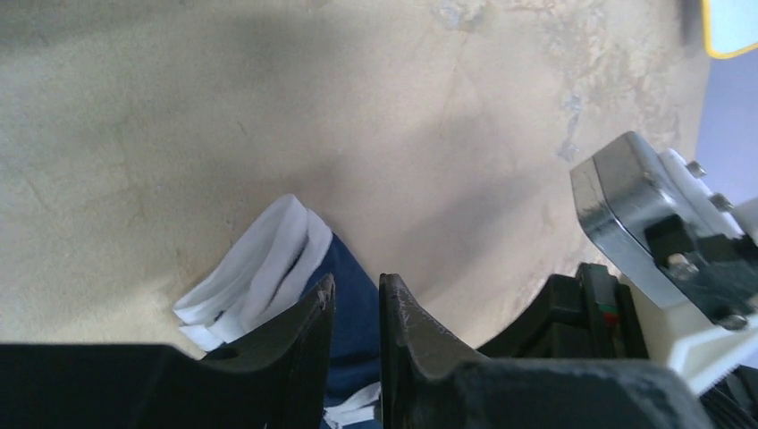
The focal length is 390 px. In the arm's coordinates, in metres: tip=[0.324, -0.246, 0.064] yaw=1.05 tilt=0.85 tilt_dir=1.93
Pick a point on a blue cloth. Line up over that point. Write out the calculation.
Blue cloth: at (354, 353)
Going straight down, the gripper lands at: (321, 259)
Error right in the picture ≈ 0.021 m
Error up in the picture ≈ -0.059 m
Picture right, in the arm's axes = (cos(yaw), sin(yaw)) = (cos(1.05), sin(1.05)) = (0.498, 0.867)
Picture up, in the arm's axes = (-sin(yaw), cos(yaw)) = (-0.867, 0.498)
Move = error right × picture right + error up × picture up = 0.021 × (0.498, 0.867) + (-0.059) × (-0.867, 0.498) = (0.062, -0.011) m
Goal = tip + move = (0.324, -0.246) + (0.062, -0.011) = (0.386, -0.257) m
Distance to move = √(0.062² + (-0.011)²) = 0.063 m
Lined up already (within 0.02 m)? 0.063 ≥ 0.02, so no
